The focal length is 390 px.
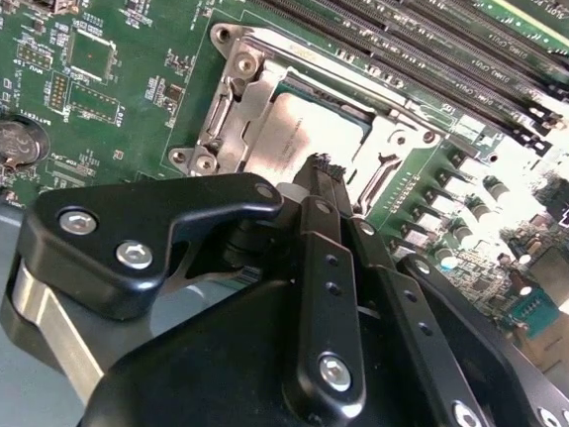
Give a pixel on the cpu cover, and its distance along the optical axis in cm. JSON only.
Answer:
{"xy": [241, 80], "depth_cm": 15.5}

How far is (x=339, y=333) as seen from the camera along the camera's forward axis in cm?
7.3

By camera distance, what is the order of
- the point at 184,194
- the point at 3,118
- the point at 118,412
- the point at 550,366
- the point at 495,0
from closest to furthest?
1. the point at 118,412
2. the point at 184,194
3. the point at 495,0
4. the point at 3,118
5. the point at 550,366

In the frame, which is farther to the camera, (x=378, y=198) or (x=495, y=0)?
(x=378, y=198)

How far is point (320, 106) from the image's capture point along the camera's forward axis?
0.152m

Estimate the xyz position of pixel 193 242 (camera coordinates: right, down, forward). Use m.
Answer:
(-0.023, 0.007, 0.101)

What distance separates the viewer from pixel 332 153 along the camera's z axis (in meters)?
0.163

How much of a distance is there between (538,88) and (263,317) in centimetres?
14.3

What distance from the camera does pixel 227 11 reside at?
0.471 feet

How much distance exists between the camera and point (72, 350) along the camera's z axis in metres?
0.068

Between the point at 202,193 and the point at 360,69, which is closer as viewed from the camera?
the point at 202,193

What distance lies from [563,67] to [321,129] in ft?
0.309

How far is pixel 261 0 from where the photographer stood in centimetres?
13.7

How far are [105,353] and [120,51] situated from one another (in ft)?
0.419

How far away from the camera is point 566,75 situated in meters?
0.146

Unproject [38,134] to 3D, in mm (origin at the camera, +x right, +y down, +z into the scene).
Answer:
(-106, -34, 168)

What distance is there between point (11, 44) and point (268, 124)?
0.348 feet

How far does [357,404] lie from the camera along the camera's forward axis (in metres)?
0.062
